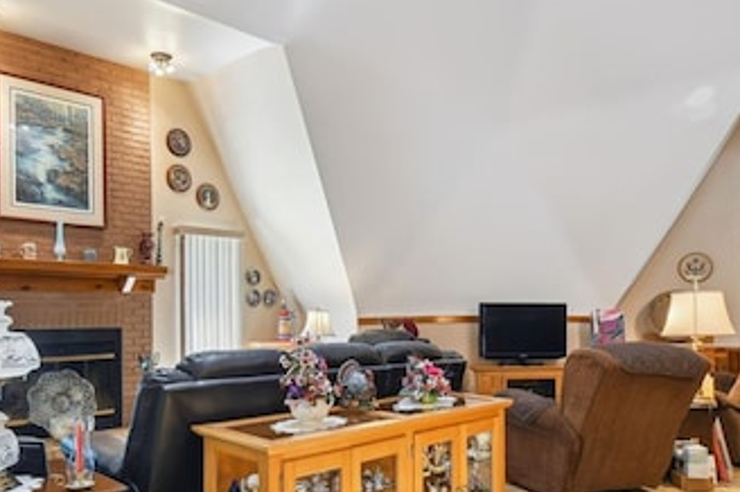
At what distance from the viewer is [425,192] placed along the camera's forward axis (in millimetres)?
5930

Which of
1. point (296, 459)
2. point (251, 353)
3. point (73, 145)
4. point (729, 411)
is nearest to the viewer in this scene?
point (296, 459)

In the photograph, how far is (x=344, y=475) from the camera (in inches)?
92.6

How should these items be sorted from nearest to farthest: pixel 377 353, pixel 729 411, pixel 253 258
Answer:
pixel 377 353
pixel 729 411
pixel 253 258

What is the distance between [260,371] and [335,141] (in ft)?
9.76

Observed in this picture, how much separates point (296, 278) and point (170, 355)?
1534 mm

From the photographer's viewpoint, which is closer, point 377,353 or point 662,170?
point 377,353

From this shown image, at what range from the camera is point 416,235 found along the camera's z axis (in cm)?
620

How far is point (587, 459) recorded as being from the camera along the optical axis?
3.73 m

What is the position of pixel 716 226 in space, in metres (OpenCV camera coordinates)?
(3.79, -0.17, 7.26)

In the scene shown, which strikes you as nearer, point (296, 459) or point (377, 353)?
point (296, 459)

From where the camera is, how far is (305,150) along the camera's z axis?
5.48 m

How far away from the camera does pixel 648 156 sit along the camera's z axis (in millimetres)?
5982

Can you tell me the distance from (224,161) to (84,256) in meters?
1.78

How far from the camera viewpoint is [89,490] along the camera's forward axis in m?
2.12

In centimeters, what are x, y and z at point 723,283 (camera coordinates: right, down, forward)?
(385, 44, 717)

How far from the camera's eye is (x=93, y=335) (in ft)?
18.5

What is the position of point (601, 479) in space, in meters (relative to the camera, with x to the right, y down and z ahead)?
(1.40, 1.42, 3.82)

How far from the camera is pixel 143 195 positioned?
6.14 m

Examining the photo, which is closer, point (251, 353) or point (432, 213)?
point (251, 353)

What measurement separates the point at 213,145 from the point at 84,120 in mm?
1329

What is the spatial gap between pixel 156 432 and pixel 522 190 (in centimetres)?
448

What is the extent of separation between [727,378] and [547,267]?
6.47 feet
